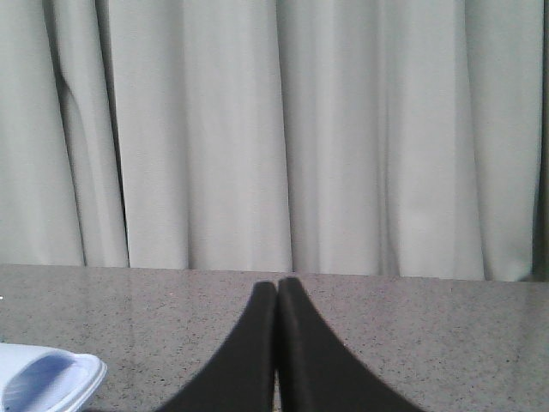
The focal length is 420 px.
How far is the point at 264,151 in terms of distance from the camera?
2.037 ft

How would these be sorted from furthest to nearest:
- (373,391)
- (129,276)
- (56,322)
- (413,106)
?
(129,276) → (413,106) → (56,322) → (373,391)

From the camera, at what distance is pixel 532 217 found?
2.108 feet

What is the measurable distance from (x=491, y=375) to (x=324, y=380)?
418mm

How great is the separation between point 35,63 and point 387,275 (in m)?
0.612

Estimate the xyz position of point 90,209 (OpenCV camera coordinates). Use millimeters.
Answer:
(-300, 19, 677)

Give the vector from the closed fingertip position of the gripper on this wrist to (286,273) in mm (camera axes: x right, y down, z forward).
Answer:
(14, 87, 539)

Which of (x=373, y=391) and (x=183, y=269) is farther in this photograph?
(x=183, y=269)

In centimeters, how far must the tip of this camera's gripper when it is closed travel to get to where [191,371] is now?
33.8

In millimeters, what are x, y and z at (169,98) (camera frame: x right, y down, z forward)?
(-162, -148, 631)

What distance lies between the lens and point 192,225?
0.691 metres

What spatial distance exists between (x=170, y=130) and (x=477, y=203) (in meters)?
0.472

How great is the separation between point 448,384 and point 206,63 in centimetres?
52.5

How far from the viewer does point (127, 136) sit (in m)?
0.631

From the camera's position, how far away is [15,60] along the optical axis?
61.8cm

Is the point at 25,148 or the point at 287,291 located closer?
the point at 287,291

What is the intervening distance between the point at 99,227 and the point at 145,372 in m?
0.332

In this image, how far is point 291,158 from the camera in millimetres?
648

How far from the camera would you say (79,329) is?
493 millimetres

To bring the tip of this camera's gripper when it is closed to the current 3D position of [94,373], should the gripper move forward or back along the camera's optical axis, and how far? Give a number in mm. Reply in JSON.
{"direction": "forward", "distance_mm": 163}

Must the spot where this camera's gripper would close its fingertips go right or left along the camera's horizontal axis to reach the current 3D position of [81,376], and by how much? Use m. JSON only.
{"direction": "left", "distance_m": 0.135}

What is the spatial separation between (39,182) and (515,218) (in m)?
0.735

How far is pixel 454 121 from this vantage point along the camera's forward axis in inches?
23.33

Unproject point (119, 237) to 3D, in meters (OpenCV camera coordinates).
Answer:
(-0.253, 0.064, 0.674)

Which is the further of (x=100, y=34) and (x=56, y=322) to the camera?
(x=100, y=34)

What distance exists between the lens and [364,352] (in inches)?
17.50

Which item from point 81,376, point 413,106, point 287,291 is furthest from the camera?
point 413,106
